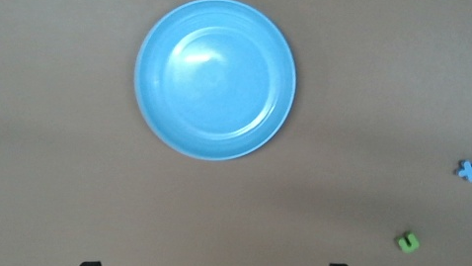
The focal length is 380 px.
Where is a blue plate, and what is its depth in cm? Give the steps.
Pixel: (214, 66)
Opposite edges: (158, 22), (272, 136)
Size in pixels = sqrt((272 - 158)^2 + (136 - 22)^2) = 161 px
True size: about 20.0 cm
Distance = focal length * true size / size in pixels = 380 * 20.0 / 161 = 47.2 cm
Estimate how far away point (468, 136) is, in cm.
50.6
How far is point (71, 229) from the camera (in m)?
0.54
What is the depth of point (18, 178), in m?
0.53
